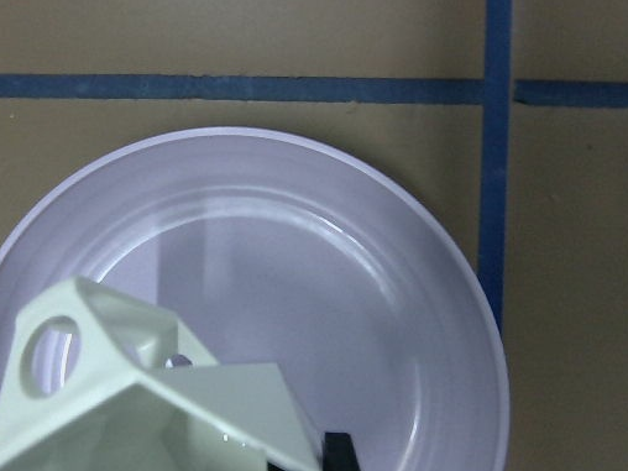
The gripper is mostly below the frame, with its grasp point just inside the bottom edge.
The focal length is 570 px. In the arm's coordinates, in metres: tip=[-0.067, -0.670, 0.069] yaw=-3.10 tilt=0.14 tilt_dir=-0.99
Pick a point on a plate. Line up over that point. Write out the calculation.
Plate: pixel (289, 254)
Going straight down, the gripper lands at: (314, 407)
Error right in the picture ≈ -0.008 m
Error up in the picture ≈ 0.060 m
Picture right, in the arm's axes = (cos(yaw), sin(yaw)) = (cos(-3.10), sin(-3.10)) = (-0.999, -0.042)
Picture up, in the arm's axes = (-sin(yaw), cos(yaw)) = (0.042, -0.999)
Move = error right × picture right + error up × picture up = -0.008 × (-0.999, -0.042) + 0.060 × (0.042, -0.999) = (0.011, -0.060) m
Goal = tip + move = (-0.067, -0.670) + (0.011, -0.060) = (-0.056, -0.730) m
Distance to move = √(0.011² + (-0.060)²) = 0.061 m
Lined up before moving (within 0.02 m)? 0.061 ≥ 0.02, so no
